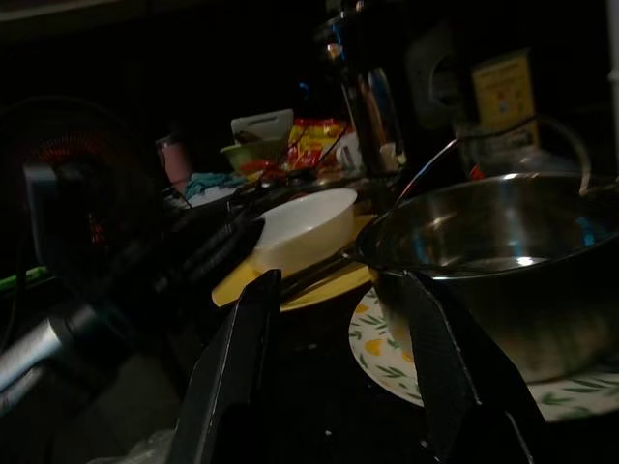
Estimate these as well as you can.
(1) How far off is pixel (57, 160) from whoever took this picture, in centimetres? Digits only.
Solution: 72.0
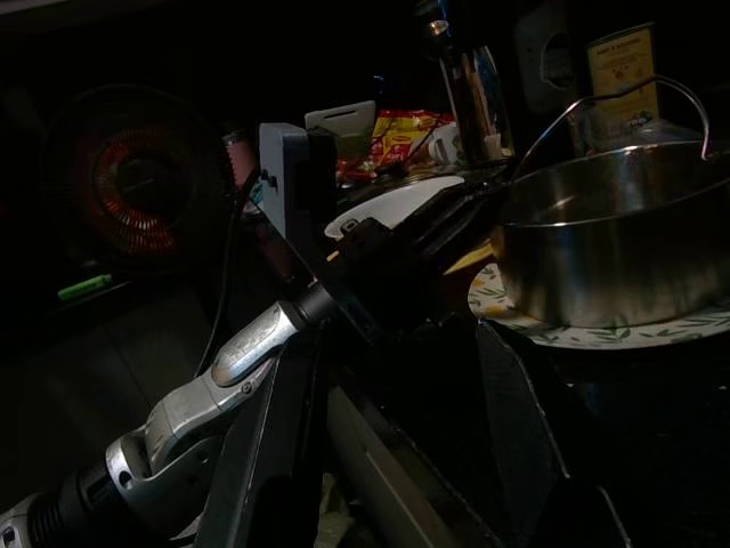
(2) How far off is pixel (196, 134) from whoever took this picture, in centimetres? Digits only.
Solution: 79.6
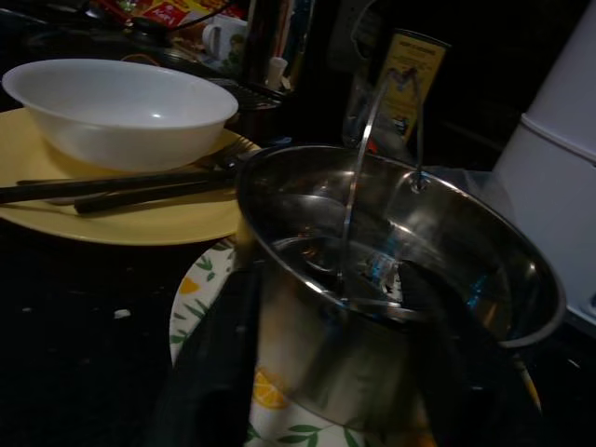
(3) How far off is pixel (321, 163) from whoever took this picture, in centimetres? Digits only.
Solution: 21.5
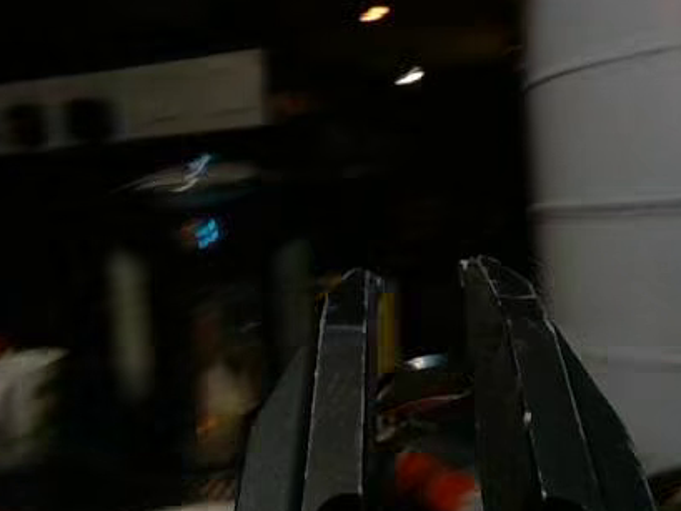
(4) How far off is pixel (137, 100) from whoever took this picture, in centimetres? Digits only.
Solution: 75.1
